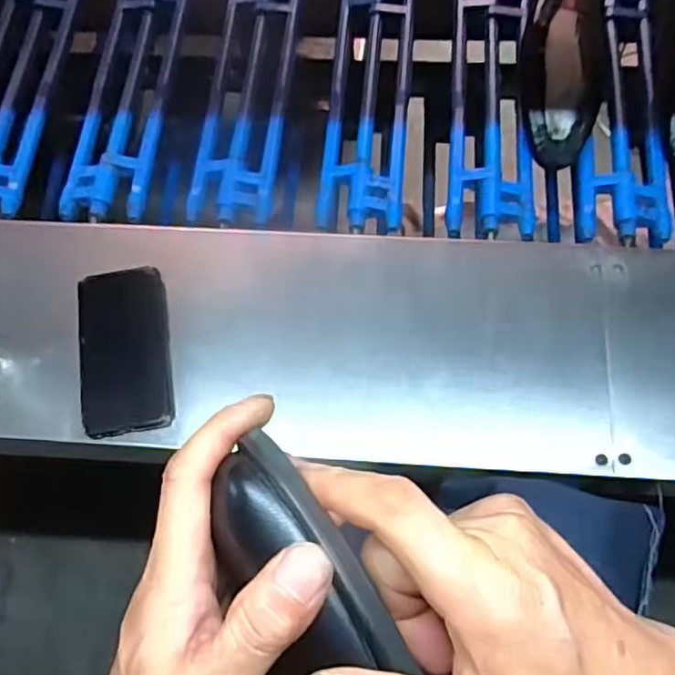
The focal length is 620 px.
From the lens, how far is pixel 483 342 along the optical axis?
57.8 cm

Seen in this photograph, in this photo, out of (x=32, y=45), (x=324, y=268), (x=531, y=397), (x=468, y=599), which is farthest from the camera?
(x=32, y=45)

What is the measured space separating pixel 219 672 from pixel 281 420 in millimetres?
369

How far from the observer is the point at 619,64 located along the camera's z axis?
81.9 centimetres

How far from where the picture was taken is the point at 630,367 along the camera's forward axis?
21.91 inches

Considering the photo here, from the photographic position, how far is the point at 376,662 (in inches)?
7.73

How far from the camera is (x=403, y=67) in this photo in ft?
2.675

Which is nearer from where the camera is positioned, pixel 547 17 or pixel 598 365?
pixel 598 365

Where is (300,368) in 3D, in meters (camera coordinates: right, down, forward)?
(-0.033, 0.035, 0.579)

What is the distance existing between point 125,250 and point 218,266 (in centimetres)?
9.6

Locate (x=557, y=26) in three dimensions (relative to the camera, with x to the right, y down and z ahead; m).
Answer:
(0.244, -0.331, 0.721)

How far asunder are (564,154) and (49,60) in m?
0.662

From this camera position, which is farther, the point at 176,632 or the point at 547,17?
the point at 547,17

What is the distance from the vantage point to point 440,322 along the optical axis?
0.586m

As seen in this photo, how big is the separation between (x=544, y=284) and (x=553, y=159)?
197 millimetres

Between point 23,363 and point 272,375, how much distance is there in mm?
286

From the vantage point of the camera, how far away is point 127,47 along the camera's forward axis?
86.5 centimetres

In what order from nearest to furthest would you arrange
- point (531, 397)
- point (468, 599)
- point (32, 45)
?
point (468, 599)
point (531, 397)
point (32, 45)

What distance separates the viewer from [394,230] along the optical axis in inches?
27.51

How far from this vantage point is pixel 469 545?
0.599 ft

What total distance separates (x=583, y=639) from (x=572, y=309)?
0.453 metres

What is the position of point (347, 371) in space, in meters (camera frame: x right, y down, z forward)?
(0.011, 0.037, 0.574)

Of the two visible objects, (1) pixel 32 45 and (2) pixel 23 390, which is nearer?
(2) pixel 23 390
